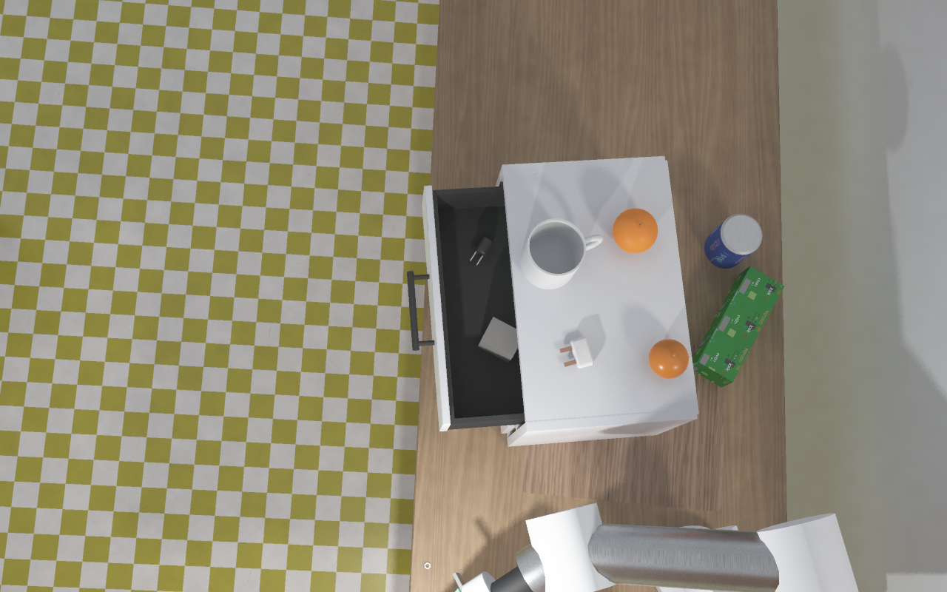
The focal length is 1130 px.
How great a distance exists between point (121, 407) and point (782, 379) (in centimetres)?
145.6

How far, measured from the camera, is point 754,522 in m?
1.971

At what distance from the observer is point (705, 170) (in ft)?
6.902

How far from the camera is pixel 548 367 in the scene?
5.677 feet

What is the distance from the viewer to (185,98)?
107.71 inches

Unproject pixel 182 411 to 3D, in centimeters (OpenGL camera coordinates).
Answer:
(-66.1, -26.3, -257.6)

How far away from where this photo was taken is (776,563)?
1.515 metres

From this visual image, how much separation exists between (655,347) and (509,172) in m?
0.358

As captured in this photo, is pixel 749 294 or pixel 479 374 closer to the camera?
pixel 479 374

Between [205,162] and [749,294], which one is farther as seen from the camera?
[205,162]

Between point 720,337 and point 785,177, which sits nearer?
point 720,337

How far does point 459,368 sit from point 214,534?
0.969 metres

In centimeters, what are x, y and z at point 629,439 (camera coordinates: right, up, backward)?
(27.4, -25.0, -198.5)

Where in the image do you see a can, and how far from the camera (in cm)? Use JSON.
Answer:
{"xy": [733, 241], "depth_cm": 196.2}

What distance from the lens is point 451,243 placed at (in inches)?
74.30

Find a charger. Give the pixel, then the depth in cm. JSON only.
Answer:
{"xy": [579, 353], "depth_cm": 172.5}

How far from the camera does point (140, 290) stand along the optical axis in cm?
262.8

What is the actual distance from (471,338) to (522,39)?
62.4 cm

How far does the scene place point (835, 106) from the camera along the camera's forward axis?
89.10 inches
